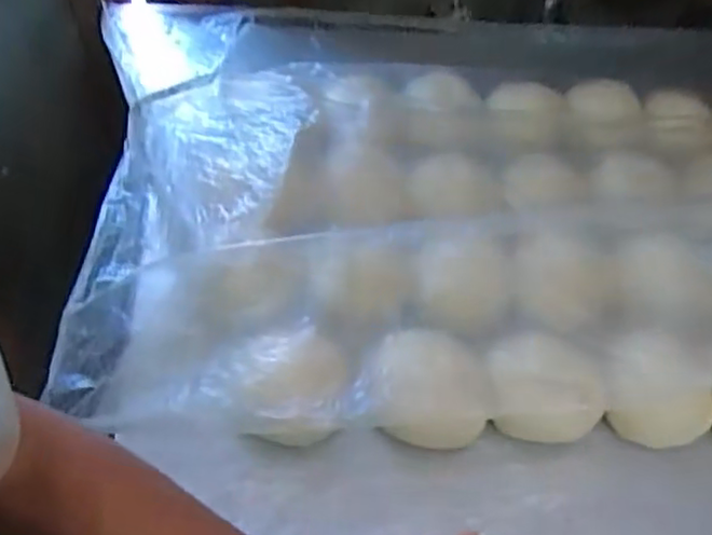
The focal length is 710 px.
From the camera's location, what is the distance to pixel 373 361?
0.545m

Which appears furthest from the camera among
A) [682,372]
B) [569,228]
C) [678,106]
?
[678,106]

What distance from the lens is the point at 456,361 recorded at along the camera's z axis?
572 millimetres

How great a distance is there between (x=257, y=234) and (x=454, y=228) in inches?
6.37

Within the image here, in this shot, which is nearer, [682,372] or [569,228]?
[682,372]

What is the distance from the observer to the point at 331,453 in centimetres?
56.3

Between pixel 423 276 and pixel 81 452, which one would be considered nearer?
pixel 81 452

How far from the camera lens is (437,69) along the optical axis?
75.8cm

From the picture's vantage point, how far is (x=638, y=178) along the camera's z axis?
2.246 ft

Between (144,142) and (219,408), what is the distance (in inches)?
11.43

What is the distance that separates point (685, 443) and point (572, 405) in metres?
0.108

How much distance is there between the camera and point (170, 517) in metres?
0.413

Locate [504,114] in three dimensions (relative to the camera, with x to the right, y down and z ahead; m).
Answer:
(0.151, -0.155, 0.718)

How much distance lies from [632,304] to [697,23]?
478mm

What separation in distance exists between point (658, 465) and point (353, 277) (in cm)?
29.3

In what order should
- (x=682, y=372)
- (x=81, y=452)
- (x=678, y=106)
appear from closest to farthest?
(x=81, y=452), (x=682, y=372), (x=678, y=106)

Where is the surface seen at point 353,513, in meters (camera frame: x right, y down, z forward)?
(-0.002, 0.190, 0.545)

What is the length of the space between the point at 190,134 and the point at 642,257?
0.426m

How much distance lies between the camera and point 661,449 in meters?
0.584

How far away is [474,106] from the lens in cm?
71.1

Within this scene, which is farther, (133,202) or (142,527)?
(133,202)

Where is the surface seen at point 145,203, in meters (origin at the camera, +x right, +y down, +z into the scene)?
(-0.193, -0.059, 0.648)

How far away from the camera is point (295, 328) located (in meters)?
0.552
